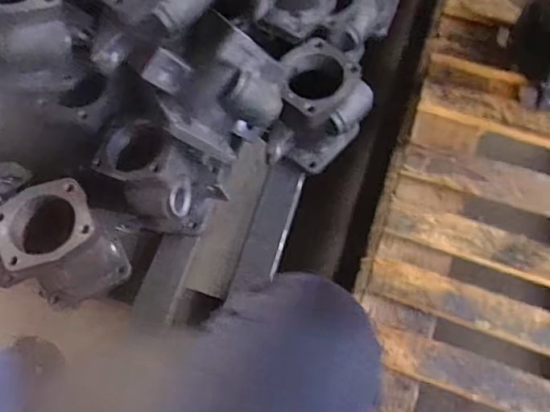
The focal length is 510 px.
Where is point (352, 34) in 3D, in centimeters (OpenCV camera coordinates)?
(10.7, -24.0, 71.7)

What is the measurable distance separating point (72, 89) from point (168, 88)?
0.499 feet

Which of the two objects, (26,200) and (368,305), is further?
(368,305)

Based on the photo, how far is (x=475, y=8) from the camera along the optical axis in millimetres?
873

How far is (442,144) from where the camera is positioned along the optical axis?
0.793m

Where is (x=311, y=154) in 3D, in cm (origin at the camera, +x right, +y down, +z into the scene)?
(5.1, -7.4, 72.7)

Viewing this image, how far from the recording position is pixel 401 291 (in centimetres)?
66.9

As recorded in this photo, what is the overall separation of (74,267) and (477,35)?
733mm

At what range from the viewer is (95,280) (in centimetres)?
61.3

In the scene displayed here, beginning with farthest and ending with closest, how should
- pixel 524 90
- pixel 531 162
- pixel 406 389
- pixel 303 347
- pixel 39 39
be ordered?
pixel 531 162 → pixel 524 90 → pixel 406 389 → pixel 39 39 → pixel 303 347

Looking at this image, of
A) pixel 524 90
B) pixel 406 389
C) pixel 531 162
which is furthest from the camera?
pixel 531 162

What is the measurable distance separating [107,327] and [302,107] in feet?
1.605

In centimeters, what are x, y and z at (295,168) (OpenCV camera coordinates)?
(2.9, -5.4, 73.9)

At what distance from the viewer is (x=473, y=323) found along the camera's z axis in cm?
65.7

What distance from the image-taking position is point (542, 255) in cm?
68.2

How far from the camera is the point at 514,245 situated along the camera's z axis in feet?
2.260

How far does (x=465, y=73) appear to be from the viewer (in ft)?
2.694

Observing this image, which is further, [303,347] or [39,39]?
[39,39]

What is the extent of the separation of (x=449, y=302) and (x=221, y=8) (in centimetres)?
49.0

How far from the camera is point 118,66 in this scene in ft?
2.084

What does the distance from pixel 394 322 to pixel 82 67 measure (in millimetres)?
513

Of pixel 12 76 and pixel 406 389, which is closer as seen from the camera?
pixel 12 76

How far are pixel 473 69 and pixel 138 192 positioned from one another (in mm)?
562
